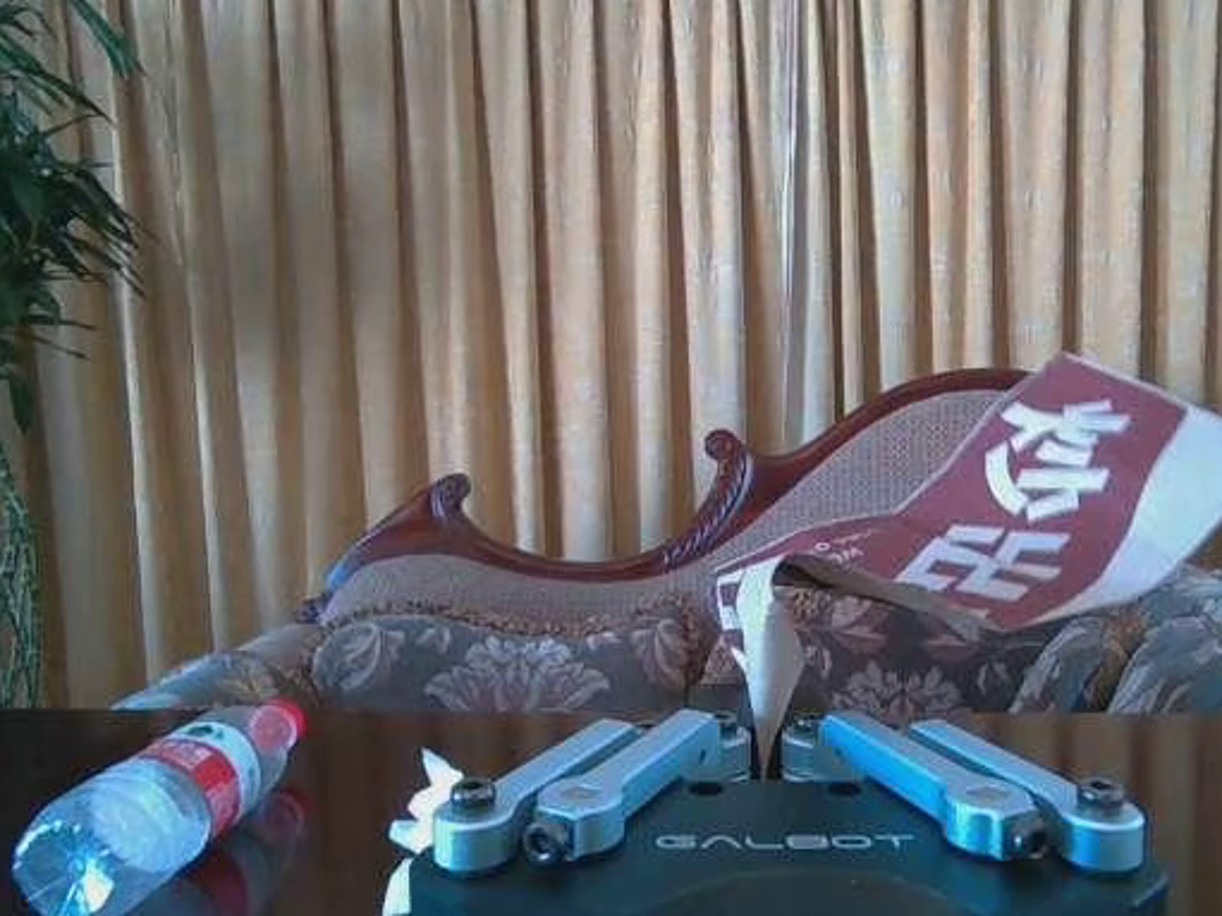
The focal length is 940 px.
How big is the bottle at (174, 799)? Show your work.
Actual size ≈ 19.0 cm
Edges: (27, 898), (301, 715)
Apparent size = √((301 − 27)² + (898 − 715)²) = 329 px
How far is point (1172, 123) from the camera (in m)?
2.29
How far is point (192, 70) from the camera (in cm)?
241.2
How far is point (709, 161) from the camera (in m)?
2.34
